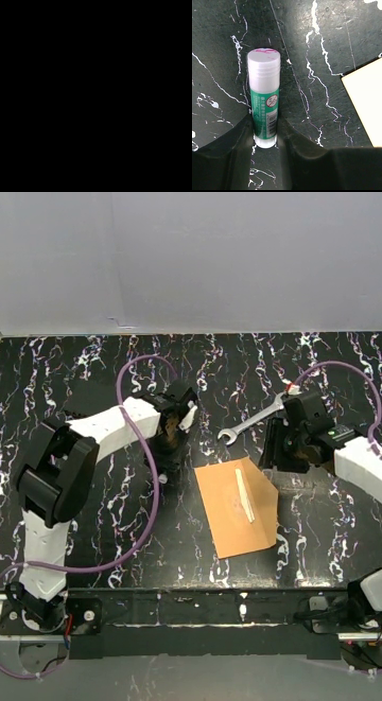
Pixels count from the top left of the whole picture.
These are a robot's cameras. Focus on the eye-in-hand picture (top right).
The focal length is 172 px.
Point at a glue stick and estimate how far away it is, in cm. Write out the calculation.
Position in the image: (263, 104)
Edge pixels: (251, 98), (278, 98)
Size in pixels = 278 - 251 = 27 px
True size ~ 1.8 cm
Depth = focal length * true size / size in pixels = 172 * 1.8 / 27 = 11.5 cm
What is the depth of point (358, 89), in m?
0.131
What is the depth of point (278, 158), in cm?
19.3
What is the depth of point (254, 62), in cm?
9.6
